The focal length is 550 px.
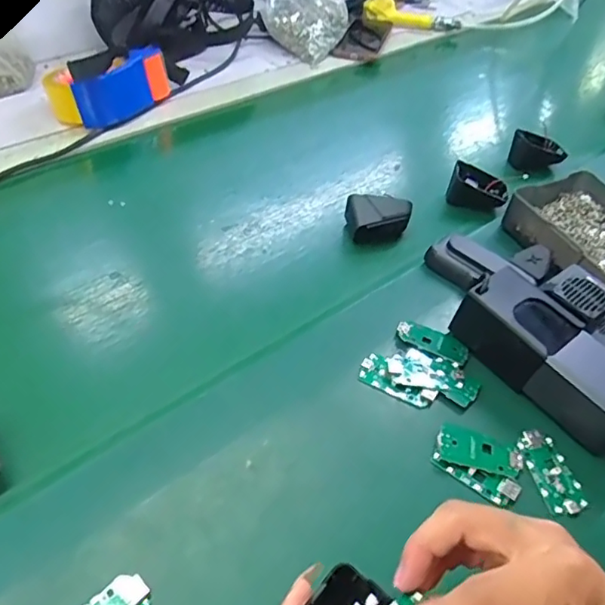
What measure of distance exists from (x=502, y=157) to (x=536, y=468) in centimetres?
48.7

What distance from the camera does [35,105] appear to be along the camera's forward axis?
0.748 m

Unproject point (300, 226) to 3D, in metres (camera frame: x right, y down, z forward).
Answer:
(-0.002, -0.083, 0.599)

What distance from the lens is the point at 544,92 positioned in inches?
46.16

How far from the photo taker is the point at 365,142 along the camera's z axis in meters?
0.744

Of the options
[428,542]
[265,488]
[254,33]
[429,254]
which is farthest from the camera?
[254,33]

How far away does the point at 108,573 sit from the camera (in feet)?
1.117

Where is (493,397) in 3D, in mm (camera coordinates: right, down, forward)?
(159, 78, 453)

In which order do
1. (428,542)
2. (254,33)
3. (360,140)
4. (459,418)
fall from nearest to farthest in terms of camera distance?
(428,542)
(459,418)
(360,140)
(254,33)

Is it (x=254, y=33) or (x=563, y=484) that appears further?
(x=254, y=33)

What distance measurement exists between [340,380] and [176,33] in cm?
70.5

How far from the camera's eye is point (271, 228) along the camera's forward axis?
59.7cm

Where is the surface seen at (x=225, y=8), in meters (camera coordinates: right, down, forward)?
(-0.131, -0.496, 0.923)

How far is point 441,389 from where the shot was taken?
447 mm

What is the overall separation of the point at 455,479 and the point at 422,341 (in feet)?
0.407

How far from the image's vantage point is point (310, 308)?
53.0 centimetres

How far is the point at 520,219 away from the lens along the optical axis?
0.574 m

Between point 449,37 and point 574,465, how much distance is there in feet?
2.959

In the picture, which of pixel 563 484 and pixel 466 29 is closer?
pixel 563 484

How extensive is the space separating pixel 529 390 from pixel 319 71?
0.656 m

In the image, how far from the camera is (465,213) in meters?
0.632

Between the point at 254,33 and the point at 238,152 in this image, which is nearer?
the point at 238,152

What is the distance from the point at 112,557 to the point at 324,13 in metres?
0.862
